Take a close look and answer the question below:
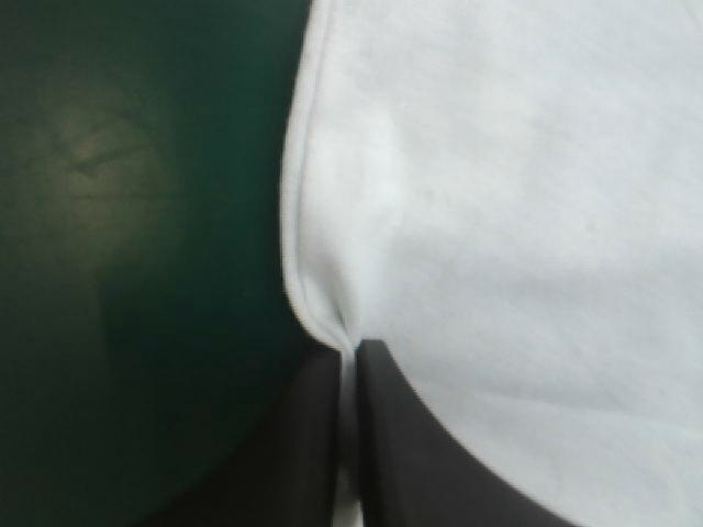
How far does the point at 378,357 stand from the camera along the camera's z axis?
10.5 cm

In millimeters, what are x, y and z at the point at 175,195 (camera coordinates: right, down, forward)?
(-31, -7, 99)

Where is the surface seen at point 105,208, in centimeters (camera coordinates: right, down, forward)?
(-4.3, -0.5, 9.9)

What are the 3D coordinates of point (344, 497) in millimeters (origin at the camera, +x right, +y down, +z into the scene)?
(-1, 53, 110)

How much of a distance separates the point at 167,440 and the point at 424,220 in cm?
7.0

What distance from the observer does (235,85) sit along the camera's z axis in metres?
0.100

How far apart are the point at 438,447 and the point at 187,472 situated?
0.061 metres

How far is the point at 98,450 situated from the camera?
107 millimetres

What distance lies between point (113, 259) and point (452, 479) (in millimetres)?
70

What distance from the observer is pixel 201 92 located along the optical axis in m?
0.099

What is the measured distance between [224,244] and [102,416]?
0.041 m

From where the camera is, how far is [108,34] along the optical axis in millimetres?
93

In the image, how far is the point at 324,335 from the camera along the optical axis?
113 mm

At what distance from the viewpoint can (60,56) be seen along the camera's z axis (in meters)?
0.091

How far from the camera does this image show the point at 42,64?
0.090m

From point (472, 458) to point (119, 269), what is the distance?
0.226 feet

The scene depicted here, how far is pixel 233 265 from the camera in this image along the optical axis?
0.345 feet

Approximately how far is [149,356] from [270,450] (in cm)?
4.1
